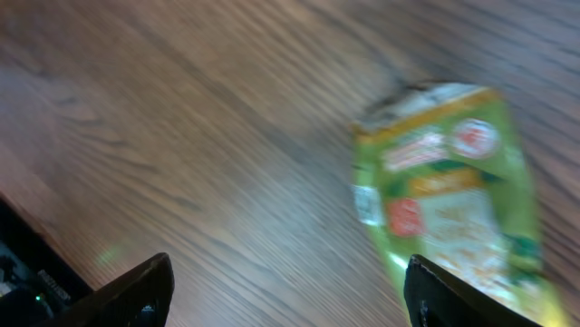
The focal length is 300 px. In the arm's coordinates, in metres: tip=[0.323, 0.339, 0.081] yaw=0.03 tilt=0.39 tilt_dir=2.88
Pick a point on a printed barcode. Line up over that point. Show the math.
Printed barcode: pixel (367, 200)
Where the gripper would land: (342, 179)
Error right in the image ≈ 0.018 m
Error up in the image ≈ 0.008 m (measured parallel to the ground, though from here the point appears below the landing spot)
Image right, in the arm's axes = (cos(yaw), sin(yaw)) = (cos(0.03), sin(0.03)) = (1.000, 0.030)
Image up, in the arm's axes = (-sin(yaw), cos(yaw)) = (-0.030, 1.000)
Move = error right * image right + error up * image up = 0.018 * (1.000, 0.030) + 0.008 * (-0.030, 1.000) = (0.018, 0.009) m
Target = tip + move = (0.323, 0.339) + (0.018, 0.009) = (0.341, 0.348) m
Length of the move = sqrt(0.018^2 + 0.009^2) = 0.02012 m
Lined up to begin with (within 0.02 m)? 0.02012 >= 0.02, so no
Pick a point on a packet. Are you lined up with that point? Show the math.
Packet: pixel (446, 205)
Where the gripper would land: (342, 179)
Error right in the image ≈ 0.049 m
Error up in the image ≈ 0.011 m (measured parallel to the ground, though from here the point appears below the landing spot)
Image right, in the arm's axes = (cos(yaw), sin(yaw)) = (cos(0.03), sin(0.03)) = (1.000, 0.030)
Image up, in the arm's axes = (-sin(yaw), cos(yaw)) = (-0.030, 1.000)
Move = error right * image right + error up * image up = 0.049 * (1.000, 0.030) + 0.011 * (-0.030, 1.000) = (0.049, 0.012) m
Target = tip + move = (0.323, 0.339) + (0.049, 0.012) = (0.372, 0.351) m
Length of the move = sqrt(0.049^2 + 0.012^2) = 0.050 m
Lined up (within 0.02 m)? 0.050 >= 0.02, so no
